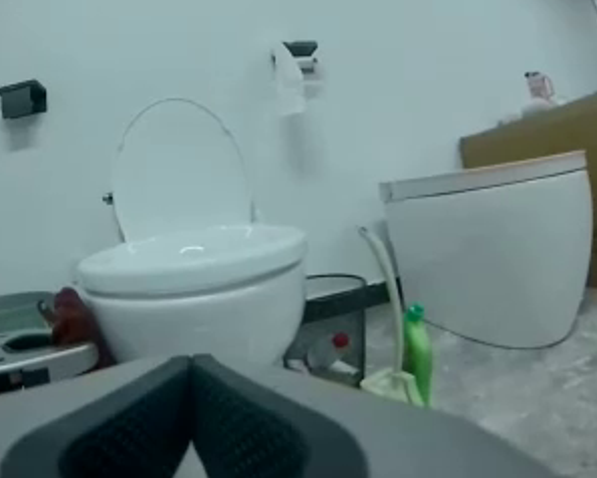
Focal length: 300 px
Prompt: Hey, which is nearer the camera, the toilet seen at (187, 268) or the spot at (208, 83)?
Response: toilet seen at (187, 268)

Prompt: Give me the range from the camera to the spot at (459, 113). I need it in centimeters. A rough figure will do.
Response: 154

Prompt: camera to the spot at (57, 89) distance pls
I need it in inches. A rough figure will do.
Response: 33

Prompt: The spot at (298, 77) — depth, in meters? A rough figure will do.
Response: 1.07

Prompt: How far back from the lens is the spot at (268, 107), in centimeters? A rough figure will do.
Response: 116

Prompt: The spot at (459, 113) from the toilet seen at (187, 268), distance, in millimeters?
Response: 1732

